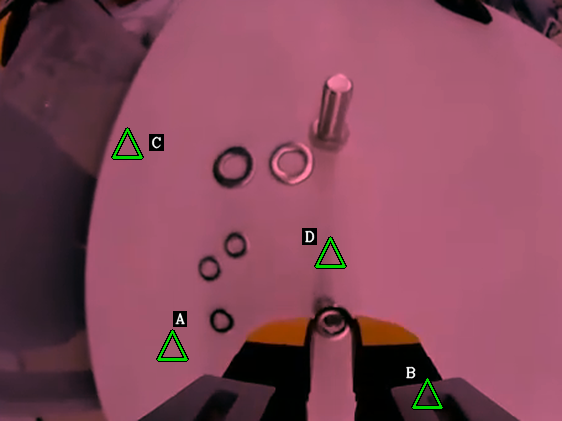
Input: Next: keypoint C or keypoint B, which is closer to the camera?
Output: Keypoint B.
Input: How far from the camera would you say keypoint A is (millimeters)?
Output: 175 millimetres.
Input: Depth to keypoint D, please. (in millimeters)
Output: 185 millimetres.
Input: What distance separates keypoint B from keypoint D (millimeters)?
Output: 137 millimetres.
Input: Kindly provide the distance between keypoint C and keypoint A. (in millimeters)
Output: 188 millimetres.
